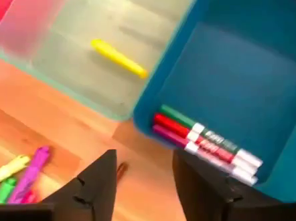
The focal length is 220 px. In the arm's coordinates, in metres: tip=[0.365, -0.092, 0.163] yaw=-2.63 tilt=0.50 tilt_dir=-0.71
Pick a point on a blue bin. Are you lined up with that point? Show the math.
Blue bin: at (202, 144)
Where the gripper would land: (159, 148)
Gap right in the picture ≈ 0.051 m
Gap up in the picture ≈ 0.005 m
Picture right, in the arm's axes = (cos(yaw), sin(yaw)) = (cos(-2.63), sin(-2.63)) = (-0.872, -0.490)
Picture up, in the arm's axes = (-sin(yaw), cos(yaw)) = (0.490, -0.872)
Move = gap right × picture right + gap up × picture up = 0.051 × (-0.872, -0.490) + 0.005 × (0.490, -0.872) = (-0.042, -0.029) m
Goal = tip + move = (0.365, -0.092) + (-0.042, -0.029) = (0.323, -0.121) m
Distance to move = √((-0.042)² + (-0.029)²) = 0.051 m
Lined up (within 0.02 m)? 0.051 ≥ 0.02, so no
